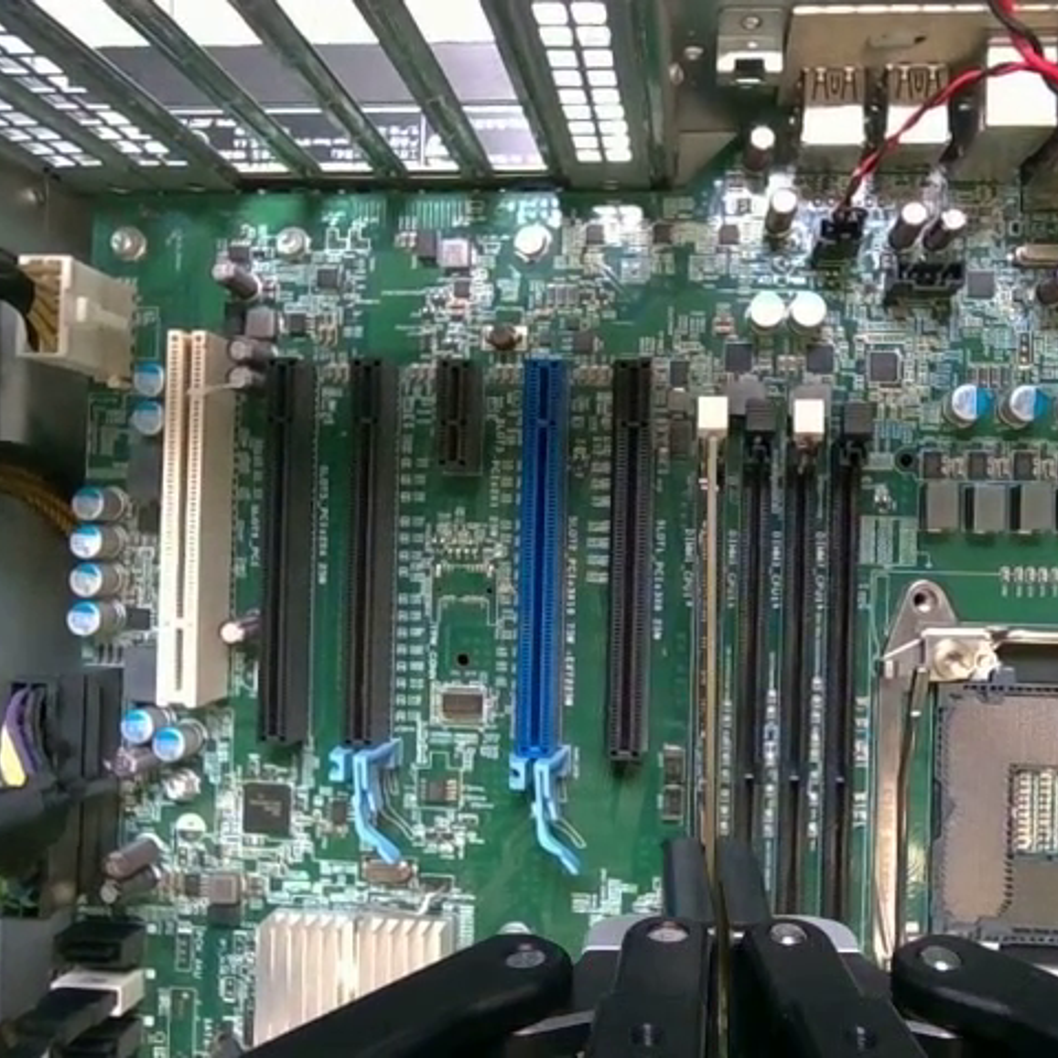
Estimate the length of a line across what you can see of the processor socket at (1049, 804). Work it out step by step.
Real size ≈ 5.8 cm
Edges: (1047, 944), (1052, 689)
Apparent size = √((1052 − 1047)² + (944 − 689)²) = 255 px
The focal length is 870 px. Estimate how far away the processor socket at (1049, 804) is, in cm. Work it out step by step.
Distance = focal length × real size ÷ apparent size = 870 × 5.8 ÷ 255 = 19.8 cm
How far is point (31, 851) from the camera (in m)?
0.16
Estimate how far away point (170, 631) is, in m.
0.20
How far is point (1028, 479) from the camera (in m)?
0.20
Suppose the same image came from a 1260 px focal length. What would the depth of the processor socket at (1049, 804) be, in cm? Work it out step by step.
Distance = focal length × real size ÷ apparent size = 1260 × 5.8 ÷ 255 = 28.7 cm
